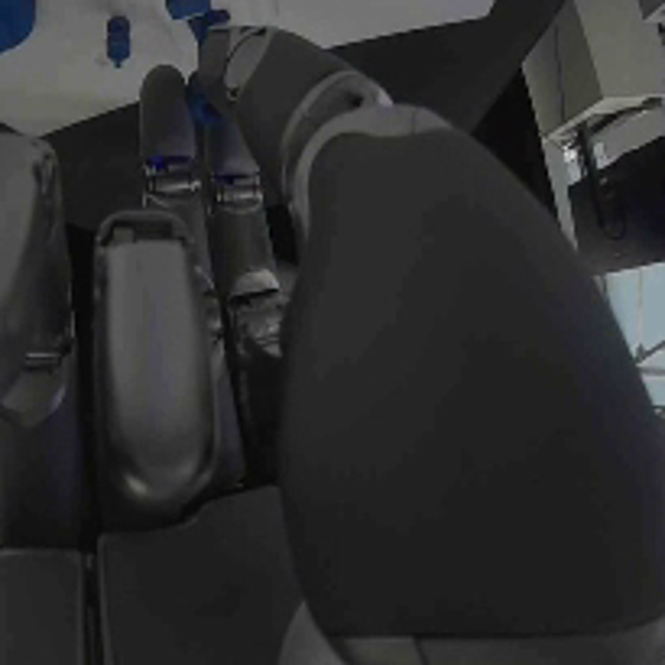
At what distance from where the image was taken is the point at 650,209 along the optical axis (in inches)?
56.61

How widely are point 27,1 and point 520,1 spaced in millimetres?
338

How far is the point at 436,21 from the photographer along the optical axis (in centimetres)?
28.6

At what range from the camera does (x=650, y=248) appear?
145.1cm

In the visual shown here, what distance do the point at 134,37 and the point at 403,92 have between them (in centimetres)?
26.9

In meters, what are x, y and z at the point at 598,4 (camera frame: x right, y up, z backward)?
(0.930, 0.850, -1.144)

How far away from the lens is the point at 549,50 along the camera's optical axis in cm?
127.9

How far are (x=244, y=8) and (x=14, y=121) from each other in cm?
19.4

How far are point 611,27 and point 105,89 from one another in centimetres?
162.2

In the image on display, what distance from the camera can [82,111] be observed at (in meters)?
0.277

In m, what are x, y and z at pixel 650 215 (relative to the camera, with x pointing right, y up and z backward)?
(1.266, 0.314, -1.440)

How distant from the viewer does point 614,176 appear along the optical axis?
5.085ft

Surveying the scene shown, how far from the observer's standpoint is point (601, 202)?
1570mm

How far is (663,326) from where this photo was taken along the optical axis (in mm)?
3239

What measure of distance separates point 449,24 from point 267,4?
6.23 inches

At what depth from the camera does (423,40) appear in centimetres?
31.5

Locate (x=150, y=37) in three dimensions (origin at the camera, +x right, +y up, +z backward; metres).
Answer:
(-0.110, 0.139, -0.221)
